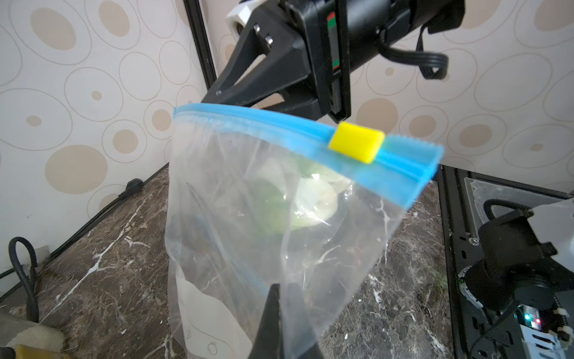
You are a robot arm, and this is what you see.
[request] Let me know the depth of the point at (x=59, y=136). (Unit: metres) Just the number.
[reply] 0.405
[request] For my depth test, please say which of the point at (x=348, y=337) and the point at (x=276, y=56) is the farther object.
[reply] point at (x=348, y=337)
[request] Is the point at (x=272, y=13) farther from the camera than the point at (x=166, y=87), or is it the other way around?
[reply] point at (x=166, y=87)
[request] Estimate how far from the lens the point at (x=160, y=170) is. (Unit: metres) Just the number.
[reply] 0.588
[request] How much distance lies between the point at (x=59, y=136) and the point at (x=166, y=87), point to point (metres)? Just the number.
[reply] 0.264
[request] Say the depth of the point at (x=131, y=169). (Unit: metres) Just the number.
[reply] 0.546
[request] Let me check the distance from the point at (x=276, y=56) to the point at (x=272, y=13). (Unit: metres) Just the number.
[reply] 0.037
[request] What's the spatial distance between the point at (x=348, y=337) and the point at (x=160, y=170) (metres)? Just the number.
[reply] 0.594
